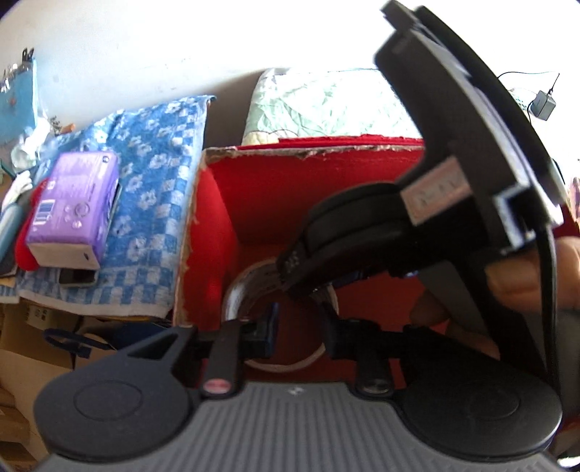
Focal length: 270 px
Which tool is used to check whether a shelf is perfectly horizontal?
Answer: A spirit level
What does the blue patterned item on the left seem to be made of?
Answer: It seems to be made of fabric.
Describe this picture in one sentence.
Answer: A black gripper reaches into an open red box holding a curved white item, with a blue patterned cloth and a purple packet off to the left.
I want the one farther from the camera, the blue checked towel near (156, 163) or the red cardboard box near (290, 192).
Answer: the blue checked towel
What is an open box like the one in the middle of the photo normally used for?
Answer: It is used for storing or carrying things.
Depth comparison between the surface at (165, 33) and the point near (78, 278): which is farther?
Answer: the surface at (165, 33)
